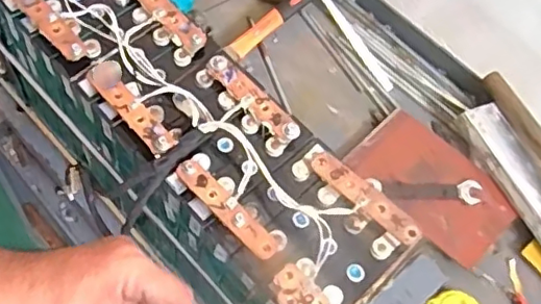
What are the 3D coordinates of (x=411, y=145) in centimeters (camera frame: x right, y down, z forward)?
(19.5, -1.0, 90.0)

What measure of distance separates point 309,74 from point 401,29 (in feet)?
0.646

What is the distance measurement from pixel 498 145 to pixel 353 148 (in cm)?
19.6

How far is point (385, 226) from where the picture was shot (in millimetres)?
527

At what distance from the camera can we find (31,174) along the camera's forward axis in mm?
787

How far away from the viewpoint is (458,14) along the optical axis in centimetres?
147.7

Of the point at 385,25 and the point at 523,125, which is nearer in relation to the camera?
the point at 523,125

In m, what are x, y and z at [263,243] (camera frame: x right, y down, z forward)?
(-0.007, 0.073, 0.499)

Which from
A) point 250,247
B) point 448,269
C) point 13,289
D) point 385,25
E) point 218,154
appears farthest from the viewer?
point 385,25

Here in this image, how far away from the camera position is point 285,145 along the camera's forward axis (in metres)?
0.551

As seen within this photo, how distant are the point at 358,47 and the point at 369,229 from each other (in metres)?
0.527

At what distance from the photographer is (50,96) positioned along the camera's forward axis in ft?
1.984

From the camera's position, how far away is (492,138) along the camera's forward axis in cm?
90.5

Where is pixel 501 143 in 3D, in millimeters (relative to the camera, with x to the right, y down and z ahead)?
(318, -13, 907)

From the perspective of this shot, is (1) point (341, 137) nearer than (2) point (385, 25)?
Yes

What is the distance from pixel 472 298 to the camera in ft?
2.656

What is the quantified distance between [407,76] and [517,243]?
0.291 metres

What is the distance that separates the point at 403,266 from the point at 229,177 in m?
0.163

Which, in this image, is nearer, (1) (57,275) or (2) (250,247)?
(1) (57,275)

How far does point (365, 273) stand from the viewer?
0.519 meters

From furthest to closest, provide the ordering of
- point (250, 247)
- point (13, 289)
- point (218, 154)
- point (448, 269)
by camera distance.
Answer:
point (448, 269) > point (218, 154) > point (250, 247) > point (13, 289)

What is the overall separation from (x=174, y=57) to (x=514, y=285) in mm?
560

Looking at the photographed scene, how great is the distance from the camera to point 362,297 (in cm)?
51.2
